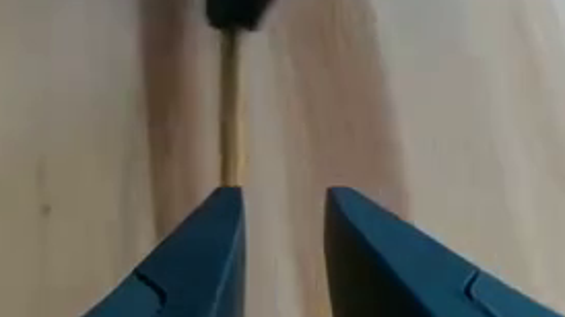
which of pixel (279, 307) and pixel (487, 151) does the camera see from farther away pixel (487, 151)
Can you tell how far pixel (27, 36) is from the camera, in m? 0.199 meters
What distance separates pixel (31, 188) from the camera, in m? 0.188 meters
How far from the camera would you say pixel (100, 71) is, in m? 0.205 meters
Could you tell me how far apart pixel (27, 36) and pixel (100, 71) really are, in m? 0.025 meters
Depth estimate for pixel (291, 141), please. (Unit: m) 0.224 meters
